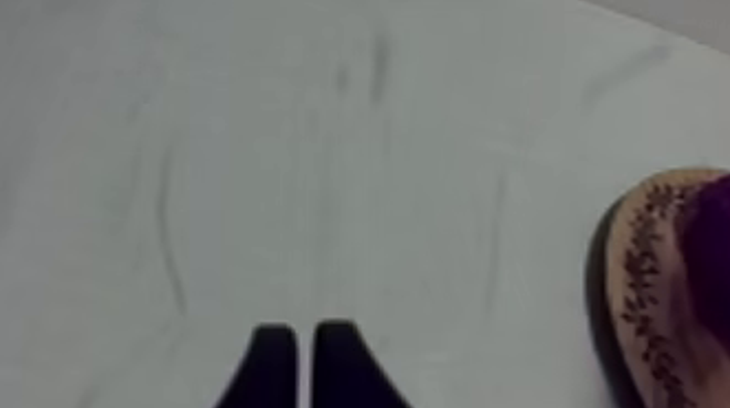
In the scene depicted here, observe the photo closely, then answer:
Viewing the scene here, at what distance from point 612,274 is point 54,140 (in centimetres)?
28.6

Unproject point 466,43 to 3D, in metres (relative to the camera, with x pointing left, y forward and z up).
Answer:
(-0.070, 0.576, 0.110)

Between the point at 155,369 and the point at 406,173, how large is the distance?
186 mm

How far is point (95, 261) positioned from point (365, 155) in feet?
0.53

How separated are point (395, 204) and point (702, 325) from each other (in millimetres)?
177

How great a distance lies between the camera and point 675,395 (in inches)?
15.01

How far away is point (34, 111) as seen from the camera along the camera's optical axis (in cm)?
40.0

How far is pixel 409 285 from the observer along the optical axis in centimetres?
39.8

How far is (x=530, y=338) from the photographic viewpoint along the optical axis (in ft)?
1.30

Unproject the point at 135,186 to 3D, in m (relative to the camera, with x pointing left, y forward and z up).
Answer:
(0.106, 0.388, 0.008)

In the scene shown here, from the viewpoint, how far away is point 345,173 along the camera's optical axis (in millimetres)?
437

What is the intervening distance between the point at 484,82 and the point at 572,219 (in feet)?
0.40

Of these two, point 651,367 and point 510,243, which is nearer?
point 651,367

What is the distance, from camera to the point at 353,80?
503 mm

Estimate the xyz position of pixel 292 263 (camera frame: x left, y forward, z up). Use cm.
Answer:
(3.3, 38.5, -2.7)

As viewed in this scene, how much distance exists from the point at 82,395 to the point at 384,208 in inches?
7.29

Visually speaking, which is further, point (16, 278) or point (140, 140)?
point (140, 140)

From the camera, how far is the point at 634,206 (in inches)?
18.53

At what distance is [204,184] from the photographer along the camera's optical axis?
0.40m

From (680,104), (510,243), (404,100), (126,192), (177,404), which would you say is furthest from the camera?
(680,104)

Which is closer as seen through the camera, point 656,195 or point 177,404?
point 177,404

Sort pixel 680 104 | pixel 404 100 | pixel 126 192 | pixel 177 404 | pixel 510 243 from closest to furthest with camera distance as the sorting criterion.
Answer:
pixel 177 404 < pixel 126 192 < pixel 510 243 < pixel 404 100 < pixel 680 104

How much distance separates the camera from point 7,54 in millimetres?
423
